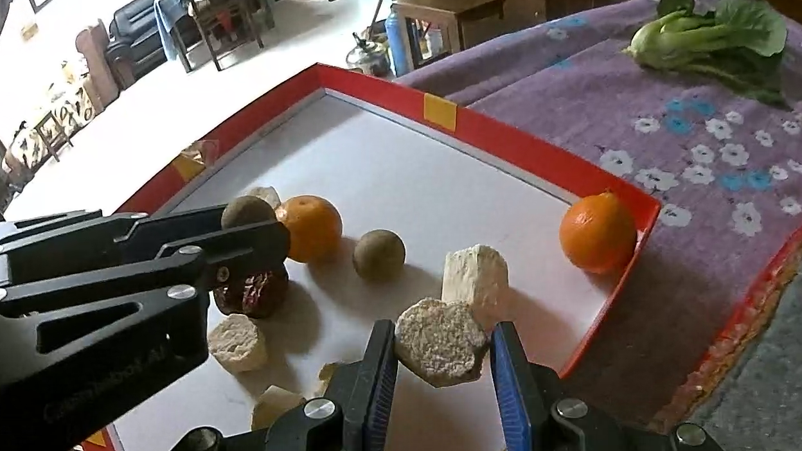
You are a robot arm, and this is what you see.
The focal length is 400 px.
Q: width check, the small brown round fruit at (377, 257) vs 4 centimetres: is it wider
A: No.
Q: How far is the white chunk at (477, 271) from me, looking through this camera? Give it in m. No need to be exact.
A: 0.14
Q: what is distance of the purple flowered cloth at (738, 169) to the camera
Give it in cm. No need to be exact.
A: 21
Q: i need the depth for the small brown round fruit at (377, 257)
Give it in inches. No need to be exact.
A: 6
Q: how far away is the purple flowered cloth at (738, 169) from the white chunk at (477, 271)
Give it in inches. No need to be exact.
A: 8
